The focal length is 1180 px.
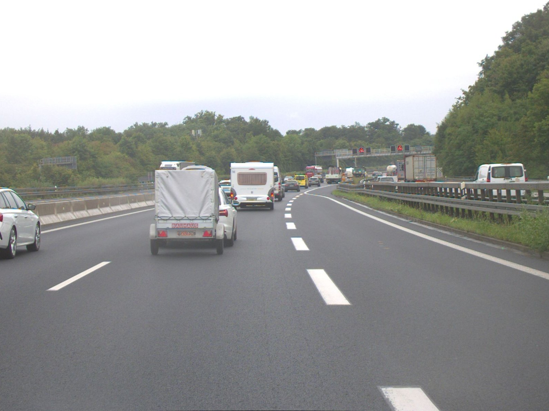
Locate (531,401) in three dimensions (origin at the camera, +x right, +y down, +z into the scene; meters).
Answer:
(1.79, 1.36, 8.24)

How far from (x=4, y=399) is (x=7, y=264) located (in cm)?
1431

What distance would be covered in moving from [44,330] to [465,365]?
14.6 feet

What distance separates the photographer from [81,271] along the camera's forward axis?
65.7 ft

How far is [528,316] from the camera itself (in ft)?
44.0

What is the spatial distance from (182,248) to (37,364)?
13993 millimetres

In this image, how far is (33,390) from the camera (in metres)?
8.71

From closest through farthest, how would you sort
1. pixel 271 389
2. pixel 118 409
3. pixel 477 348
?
pixel 118 409 < pixel 271 389 < pixel 477 348

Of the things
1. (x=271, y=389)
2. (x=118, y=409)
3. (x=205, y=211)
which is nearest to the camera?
(x=118, y=409)

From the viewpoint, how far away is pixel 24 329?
12.4 metres

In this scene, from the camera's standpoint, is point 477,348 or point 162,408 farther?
point 477,348

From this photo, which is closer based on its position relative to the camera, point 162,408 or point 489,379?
point 162,408

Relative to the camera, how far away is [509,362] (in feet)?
32.7

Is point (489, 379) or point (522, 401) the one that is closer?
point (522, 401)

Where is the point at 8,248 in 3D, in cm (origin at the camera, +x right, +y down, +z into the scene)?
(-516, 83, 2273)

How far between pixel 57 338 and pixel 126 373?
235 cm

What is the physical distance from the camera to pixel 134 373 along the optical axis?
374 inches

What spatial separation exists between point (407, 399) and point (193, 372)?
79.2 inches

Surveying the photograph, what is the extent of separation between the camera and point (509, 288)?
17.1m

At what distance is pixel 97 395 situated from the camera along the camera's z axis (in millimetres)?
8276

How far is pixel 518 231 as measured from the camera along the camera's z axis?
28476 millimetres

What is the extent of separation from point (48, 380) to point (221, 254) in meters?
15.3

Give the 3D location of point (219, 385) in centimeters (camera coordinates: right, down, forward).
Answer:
(-42, 136, 895)
